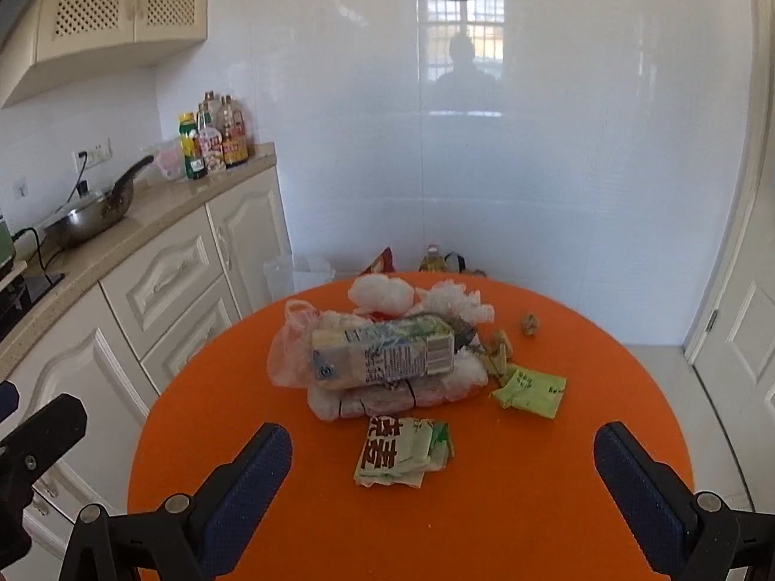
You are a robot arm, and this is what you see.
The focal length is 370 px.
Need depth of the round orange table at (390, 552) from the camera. Depth: 9.1 inches.
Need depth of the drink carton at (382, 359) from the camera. Depth: 12.3 inches.
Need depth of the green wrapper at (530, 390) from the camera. Depth: 13.2 inches.
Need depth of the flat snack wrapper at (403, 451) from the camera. Depth: 11.7 inches.
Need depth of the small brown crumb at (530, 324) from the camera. Depth: 16.6 inches.
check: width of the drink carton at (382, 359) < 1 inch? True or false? false
